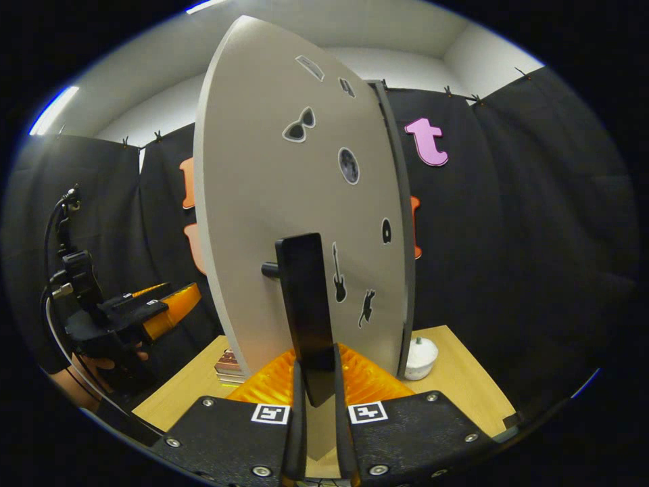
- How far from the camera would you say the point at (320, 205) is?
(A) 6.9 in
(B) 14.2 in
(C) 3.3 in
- (A)
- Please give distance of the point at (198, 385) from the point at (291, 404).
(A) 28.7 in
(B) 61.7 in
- (A)
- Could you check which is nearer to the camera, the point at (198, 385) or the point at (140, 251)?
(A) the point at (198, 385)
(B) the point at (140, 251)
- (A)
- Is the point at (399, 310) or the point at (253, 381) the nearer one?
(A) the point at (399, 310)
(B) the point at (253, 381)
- (B)
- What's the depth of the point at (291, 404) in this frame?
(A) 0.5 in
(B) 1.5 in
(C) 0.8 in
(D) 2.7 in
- (D)
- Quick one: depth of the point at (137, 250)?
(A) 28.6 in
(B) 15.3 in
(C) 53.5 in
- (A)
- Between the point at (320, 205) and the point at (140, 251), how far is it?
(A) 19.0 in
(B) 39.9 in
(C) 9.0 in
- (B)
